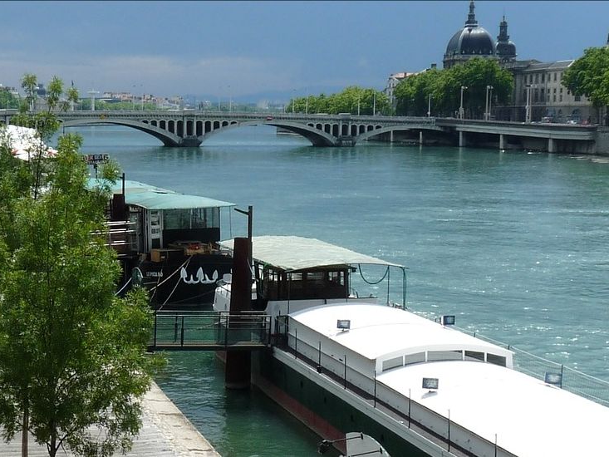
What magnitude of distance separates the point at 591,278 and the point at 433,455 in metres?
28.1

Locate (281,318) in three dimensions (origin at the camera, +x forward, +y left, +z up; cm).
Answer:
(2811, 51, -195)

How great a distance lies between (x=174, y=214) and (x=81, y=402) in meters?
22.6

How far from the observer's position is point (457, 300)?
4240 centimetres

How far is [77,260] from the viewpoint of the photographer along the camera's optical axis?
16.1m

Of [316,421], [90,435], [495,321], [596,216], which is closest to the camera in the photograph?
[90,435]

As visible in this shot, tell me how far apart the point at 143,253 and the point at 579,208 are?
42.3m

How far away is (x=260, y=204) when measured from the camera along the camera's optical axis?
77.0 meters

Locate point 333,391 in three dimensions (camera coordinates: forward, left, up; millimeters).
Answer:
(24553, -532, -3076)

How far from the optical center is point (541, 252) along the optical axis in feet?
181

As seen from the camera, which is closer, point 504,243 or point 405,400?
point 405,400

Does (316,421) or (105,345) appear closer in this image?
(105,345)

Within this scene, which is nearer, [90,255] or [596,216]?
[90,255]

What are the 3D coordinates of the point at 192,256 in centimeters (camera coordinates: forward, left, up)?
(3763, 328, -82)

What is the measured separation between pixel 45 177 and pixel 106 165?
2.16 metres

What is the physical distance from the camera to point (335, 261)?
28.9m

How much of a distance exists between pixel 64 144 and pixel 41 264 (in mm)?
9852

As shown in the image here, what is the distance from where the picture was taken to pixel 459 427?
20.2 m

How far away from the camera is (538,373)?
96.0 ft

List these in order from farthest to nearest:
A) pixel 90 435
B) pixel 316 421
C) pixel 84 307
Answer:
pixel 316 421 → pixel 90 435 → pixel 84 307

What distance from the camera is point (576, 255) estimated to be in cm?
5405

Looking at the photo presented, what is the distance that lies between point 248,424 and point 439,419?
657 cm

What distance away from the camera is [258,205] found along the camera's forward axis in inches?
3000
